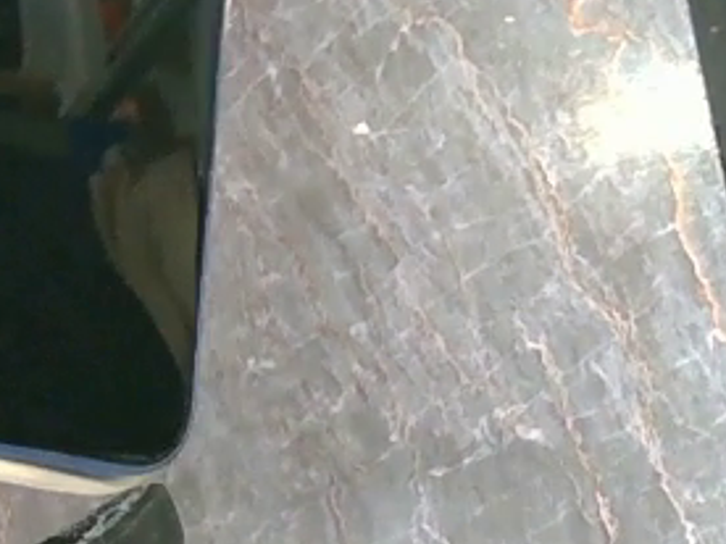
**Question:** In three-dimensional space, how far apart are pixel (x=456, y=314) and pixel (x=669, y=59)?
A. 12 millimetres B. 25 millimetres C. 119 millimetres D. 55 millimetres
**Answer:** C

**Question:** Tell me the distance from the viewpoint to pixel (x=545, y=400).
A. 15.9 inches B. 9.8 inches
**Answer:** A

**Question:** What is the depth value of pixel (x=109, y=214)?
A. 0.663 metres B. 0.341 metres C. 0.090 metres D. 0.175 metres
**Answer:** D

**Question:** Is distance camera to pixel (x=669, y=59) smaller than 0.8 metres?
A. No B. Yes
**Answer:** B

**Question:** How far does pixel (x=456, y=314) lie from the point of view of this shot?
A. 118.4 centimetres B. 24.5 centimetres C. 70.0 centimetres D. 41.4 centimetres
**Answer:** D

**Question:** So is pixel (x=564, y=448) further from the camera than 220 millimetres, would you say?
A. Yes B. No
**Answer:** A

